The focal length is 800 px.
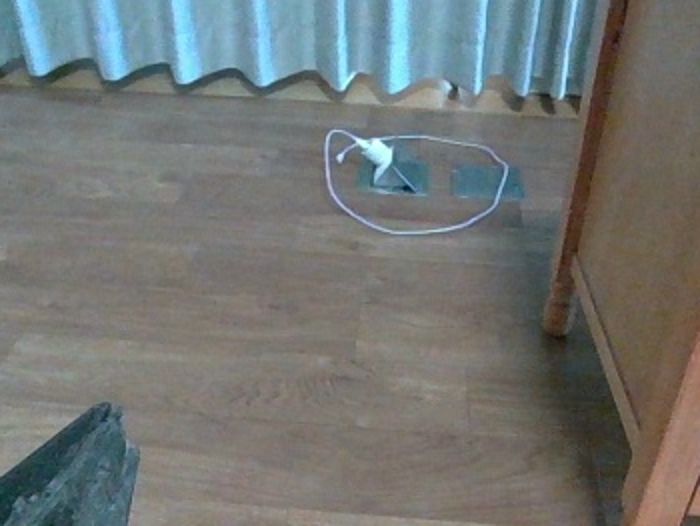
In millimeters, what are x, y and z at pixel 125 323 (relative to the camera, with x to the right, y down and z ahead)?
(-284, 76, 1018)

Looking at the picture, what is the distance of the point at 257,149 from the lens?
1.461 meters

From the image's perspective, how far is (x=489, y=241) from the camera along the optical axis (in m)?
1.215

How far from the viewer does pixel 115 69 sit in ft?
5.397

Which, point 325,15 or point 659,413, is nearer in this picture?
point 659,413

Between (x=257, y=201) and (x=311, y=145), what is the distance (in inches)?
9.31

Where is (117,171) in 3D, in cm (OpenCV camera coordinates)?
(-39.6, -15.6, 137.1)

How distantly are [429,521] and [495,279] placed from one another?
17.56 inches

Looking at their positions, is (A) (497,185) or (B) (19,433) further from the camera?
(A) (497,185)

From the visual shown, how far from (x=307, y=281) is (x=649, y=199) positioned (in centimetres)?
55.7

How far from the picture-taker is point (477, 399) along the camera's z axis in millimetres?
912

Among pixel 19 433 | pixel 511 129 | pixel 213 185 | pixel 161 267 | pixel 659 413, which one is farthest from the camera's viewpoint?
pixel 511 129

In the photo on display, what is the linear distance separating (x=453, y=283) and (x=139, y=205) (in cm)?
51.7

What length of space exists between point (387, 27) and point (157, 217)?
25.28 inches

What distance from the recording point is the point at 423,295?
1.084 metres

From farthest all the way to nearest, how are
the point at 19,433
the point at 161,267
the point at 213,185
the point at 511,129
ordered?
1. the point at 511,129
2. the point at 213,185
3. the point at 161,267
4. the point at 19,433

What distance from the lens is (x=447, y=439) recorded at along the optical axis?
0.858 m

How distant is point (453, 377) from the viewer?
94.6cm

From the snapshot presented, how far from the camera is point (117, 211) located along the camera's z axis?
1256mm

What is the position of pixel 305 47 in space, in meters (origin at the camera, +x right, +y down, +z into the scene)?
(-0.091, -0.443, 1.647)

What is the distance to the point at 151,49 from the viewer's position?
165.6 centimetres

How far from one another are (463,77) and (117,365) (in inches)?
39.68

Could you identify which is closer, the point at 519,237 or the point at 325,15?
the point at 519,237
